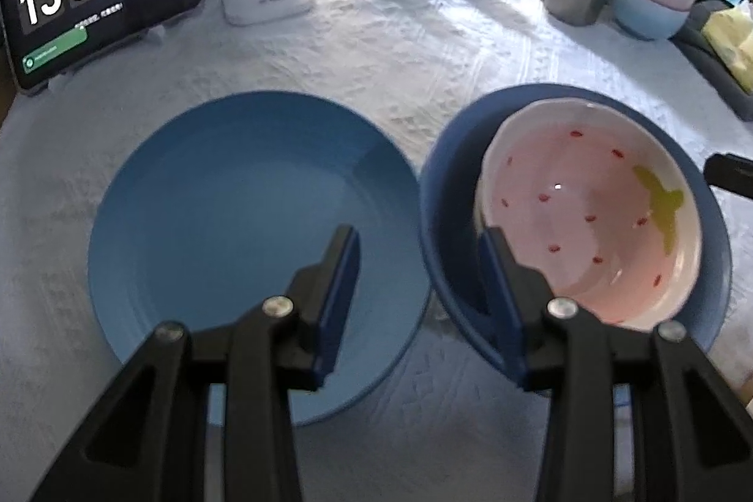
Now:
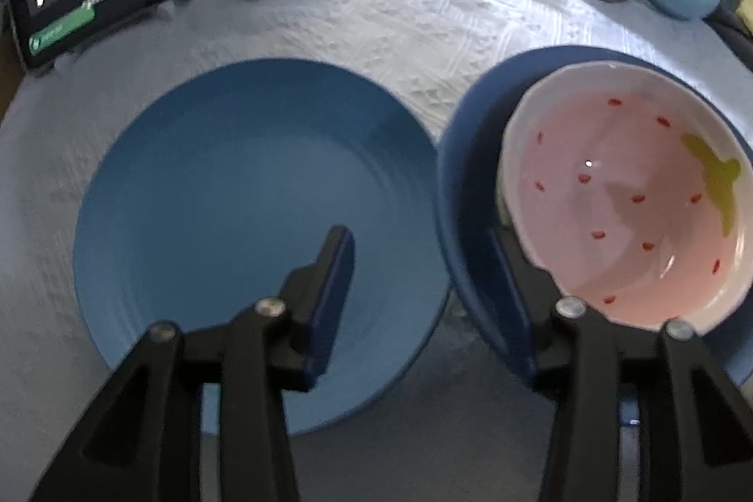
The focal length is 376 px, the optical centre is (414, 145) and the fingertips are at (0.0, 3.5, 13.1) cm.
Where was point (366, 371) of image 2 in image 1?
[356, 369]
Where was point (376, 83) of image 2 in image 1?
[358, 113]
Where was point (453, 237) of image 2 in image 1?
[434, 249]
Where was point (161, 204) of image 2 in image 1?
[164, 224]
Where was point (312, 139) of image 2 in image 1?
[303, 165]
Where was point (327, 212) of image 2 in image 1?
[317, 230]
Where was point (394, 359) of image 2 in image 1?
[381, 358]
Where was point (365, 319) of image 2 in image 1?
[356, 323]
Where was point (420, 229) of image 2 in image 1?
[402, 243]
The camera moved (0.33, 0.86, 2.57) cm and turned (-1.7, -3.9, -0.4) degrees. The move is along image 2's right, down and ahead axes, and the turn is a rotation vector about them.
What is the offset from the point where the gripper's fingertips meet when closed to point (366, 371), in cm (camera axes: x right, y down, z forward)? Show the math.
In image 1: (356, 369)
Lens distortion: too large to triangulate
Depth: about 11.9 cm
Right of the camera: about -1.8 cm
Down from the camera: about 8.3 cm
From the fingertips = (right, down, depth) - fingertips = (-1.8, 8.3, 11.9) - (0.0, 3.5, 13.1) = (-1.8, 4.8, -1.2) cm
Would closing now pinch that exact spot? no
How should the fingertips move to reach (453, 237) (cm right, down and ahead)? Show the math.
In image 1: (434, 249)
Lens distortion: small
Corrected for the turn = (434, 249) rotated by (1.7, 3.9, 0.4) degrees = (459, 238)
Parallax in x = 459 - 453 = 6 px, too small to triangulate
Depth: about 10.8 cm
Right of the camera = (x - centre x) * depth / focal length = (453 - 414) * 10.8 / 376 = 1.1 cm
Down from the camera = (y - centre y) * depth / focal length = (237 - 145) * 10.8 / 376 = 2.6 cm
From the fingertips = (right, down, depth) - fingertips = (1.1, 2.6, 10.8) - (0.0, 3.5, 13.1) = (1.1, -0.9, -2.3) cm
Would closing now pinch that exact spot? maybe
